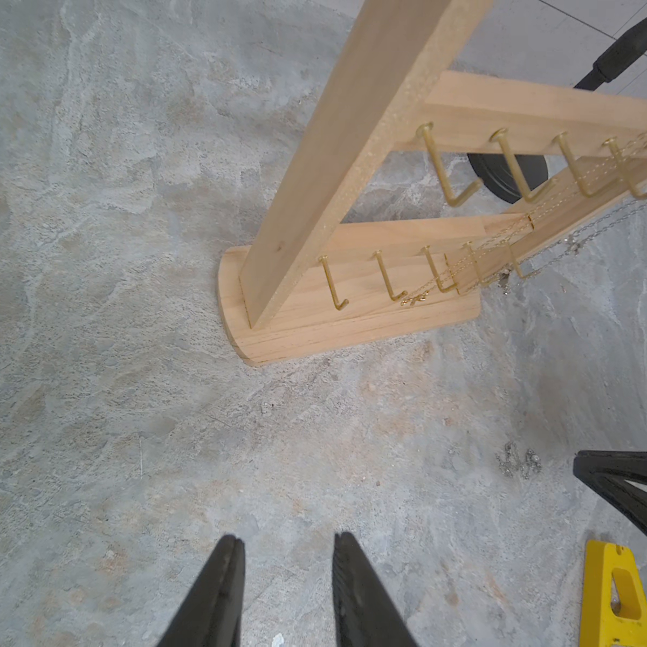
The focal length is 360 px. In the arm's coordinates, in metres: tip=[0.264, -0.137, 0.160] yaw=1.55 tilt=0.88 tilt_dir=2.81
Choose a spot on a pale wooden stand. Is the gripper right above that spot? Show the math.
Pale wooden stand: pixel (392, 90)
Going straight down, the gripper lands at: (209, 507)
Offset right in the picture ≈ 0.018 m
Offset up in the picture ≈ 0.112 m
Picture right, in the arm's axes = (cos(yaw), sin(yaw)) = (cos(1.55), sin(1.55)) = (0.021, 1.000)
Picture up, in the arm's axes = (-sin(yaw), cos(yaw)) = (-1.000, 0.021)
Move = offset right × picture right + offset up × picture up = 0.018 × (0.021, 1.000) + 0.112 × (-1.000, 0.021) = (-0.112, 0.020) m
New position = tip + move = (0.264, -0.137) + (-0.112, 0.020) = (0.152, -0.117) m
Length of the move = √((-0.112)² + 0.020²) = 0.114 m
Lined up (within 0.02 m)? 0.114 ≥ 0.02, so no
